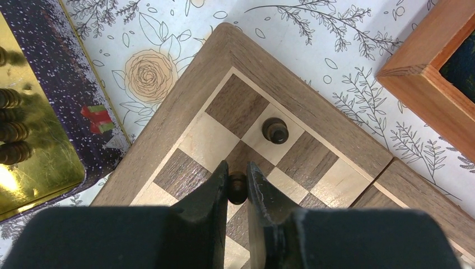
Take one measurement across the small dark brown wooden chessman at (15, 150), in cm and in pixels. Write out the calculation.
Actual span ≈ 1.5 cm
Endpoints: (14, 142), (17, 162)
Span in the image = √((17 − 14)² + (162 − 142)²) = 20 px
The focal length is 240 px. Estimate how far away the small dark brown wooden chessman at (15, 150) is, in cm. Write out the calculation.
Distance = focal length × actual span / span in the image = 240 × 1.5 / 20 = 18.0 cm
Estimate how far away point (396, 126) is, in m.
0.18
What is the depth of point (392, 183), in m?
0.16
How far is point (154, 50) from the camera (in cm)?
17.5
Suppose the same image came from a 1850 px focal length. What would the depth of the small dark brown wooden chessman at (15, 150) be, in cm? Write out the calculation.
Distance = focal length × actual span / span in the image = 1850 × 1.5 / 20 = 138.8 cm
